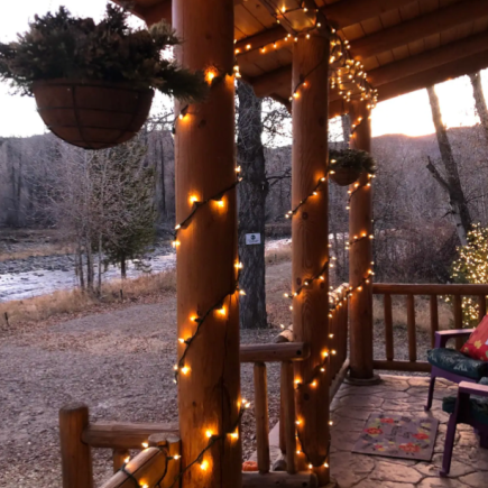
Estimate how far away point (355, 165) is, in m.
3.695
